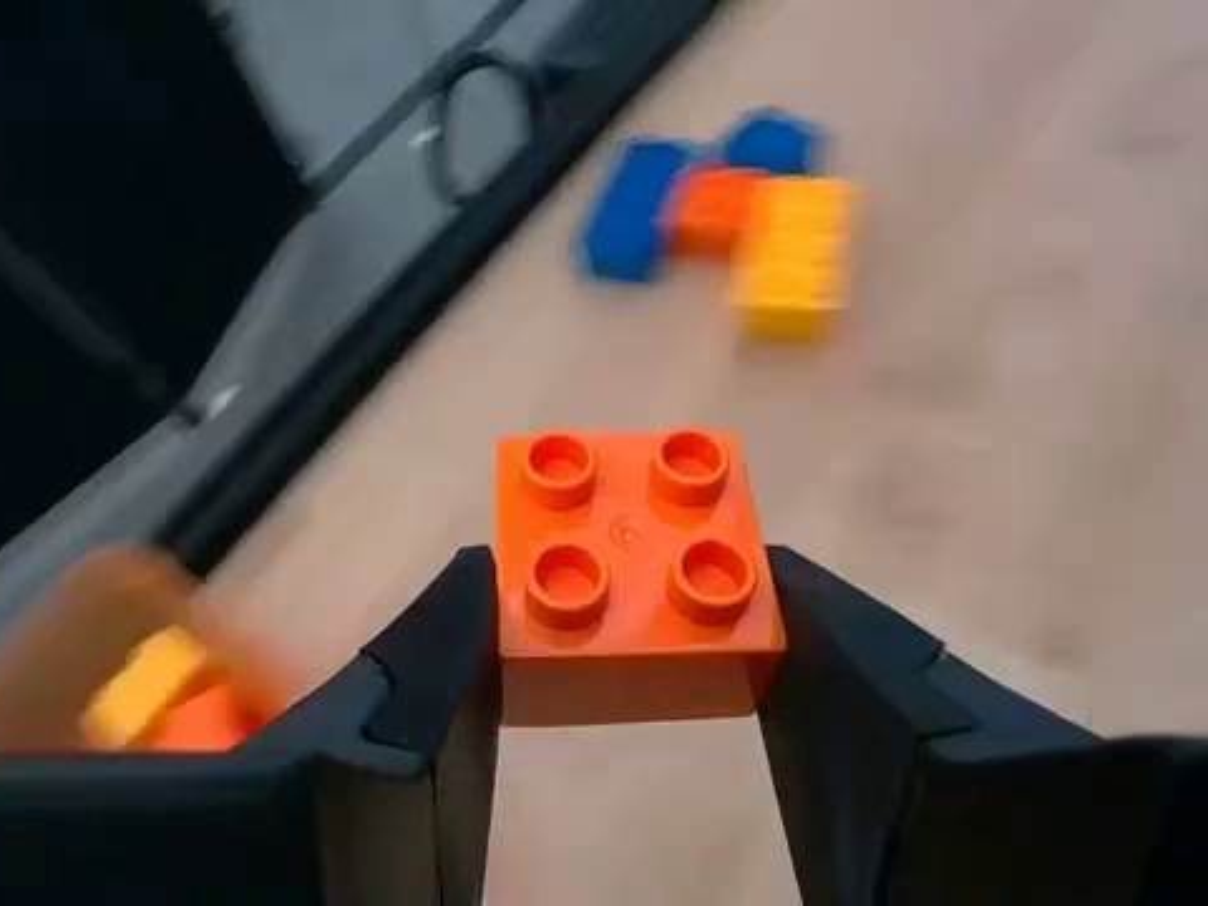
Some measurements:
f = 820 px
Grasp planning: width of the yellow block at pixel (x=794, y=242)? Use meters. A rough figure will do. 0.04 m
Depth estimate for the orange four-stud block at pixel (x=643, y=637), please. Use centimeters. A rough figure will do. 9 cm
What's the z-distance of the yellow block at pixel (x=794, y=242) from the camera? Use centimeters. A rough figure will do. 30 cm
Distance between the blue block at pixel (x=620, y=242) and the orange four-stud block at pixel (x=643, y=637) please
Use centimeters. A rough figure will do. 25 cm
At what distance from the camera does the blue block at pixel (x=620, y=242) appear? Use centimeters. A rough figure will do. 32 cm
